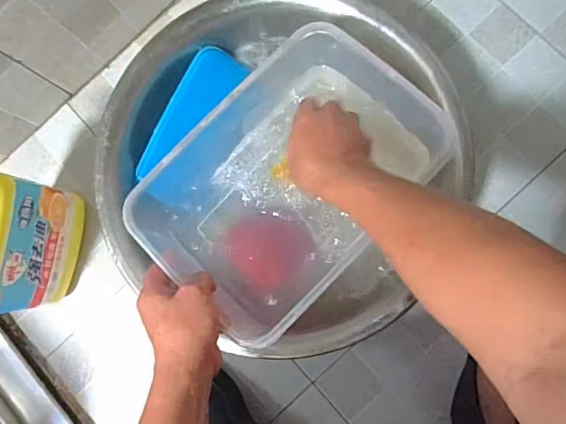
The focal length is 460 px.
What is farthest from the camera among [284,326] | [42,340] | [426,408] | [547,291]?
[42,340]

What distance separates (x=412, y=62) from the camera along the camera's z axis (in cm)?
57.2

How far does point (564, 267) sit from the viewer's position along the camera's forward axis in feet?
0.838

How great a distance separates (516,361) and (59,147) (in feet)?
2.376

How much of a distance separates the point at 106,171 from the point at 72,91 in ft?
0.758

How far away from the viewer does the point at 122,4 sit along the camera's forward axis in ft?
2.273

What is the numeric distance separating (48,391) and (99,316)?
0.428 ft

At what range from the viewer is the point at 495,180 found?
689mm

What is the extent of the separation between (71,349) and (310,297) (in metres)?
0.467

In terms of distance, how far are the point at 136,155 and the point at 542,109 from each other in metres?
0.585

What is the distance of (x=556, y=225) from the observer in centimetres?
65.0

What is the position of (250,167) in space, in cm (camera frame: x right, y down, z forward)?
(-4.1, -5.7, 58.6)

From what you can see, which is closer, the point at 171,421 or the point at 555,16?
the point at 171,421

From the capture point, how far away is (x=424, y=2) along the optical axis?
2.340ft

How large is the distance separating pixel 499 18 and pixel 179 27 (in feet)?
1.540

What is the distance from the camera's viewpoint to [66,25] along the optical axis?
64.8 centimetres

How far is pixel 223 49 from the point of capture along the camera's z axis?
661mm

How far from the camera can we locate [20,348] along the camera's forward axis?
71.7cm

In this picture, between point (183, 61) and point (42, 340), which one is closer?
point (183, 61)

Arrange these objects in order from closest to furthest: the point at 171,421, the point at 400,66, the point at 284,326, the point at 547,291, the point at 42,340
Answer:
1. the point at 547,291
2. the point at 171,421
3. the point at 284,326
4. the point at 400,66
5. the point at 42,340

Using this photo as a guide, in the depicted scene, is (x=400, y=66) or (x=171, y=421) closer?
(x=171, y=421)

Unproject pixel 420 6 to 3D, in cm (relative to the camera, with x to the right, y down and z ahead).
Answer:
(21.1, -31.5, 71.3)

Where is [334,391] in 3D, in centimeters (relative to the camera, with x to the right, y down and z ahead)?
(7.5, 26.3, 68.2)
